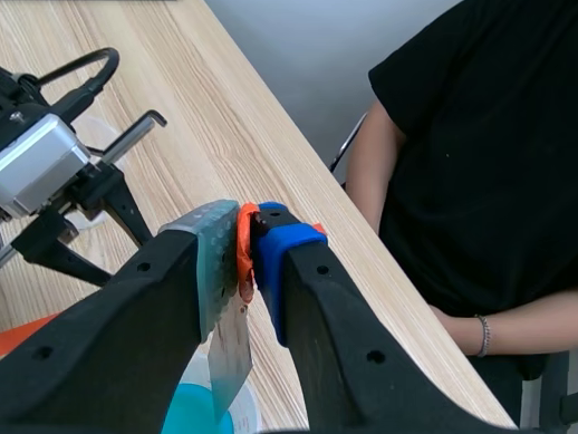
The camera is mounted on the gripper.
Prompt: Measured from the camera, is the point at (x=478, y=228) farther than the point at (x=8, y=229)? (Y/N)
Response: Y

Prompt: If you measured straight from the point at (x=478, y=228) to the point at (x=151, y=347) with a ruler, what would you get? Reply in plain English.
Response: It comes to 62.5 cm.

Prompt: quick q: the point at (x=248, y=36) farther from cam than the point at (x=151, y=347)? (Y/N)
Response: Y

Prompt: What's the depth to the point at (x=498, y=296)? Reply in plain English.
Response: The point at (x=498, y=296) sits about 65.4 cm away.

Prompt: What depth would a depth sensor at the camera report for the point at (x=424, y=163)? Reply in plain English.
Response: 68.9 cm or so.

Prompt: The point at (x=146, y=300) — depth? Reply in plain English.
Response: The camera is 8.1 cm from the point at (x=146, y=300).

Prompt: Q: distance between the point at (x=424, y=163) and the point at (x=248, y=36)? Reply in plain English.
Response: Estimated: 47.7 cm.

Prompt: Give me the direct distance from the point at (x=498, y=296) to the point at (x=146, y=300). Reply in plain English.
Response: That's roughly 67.5 cm.

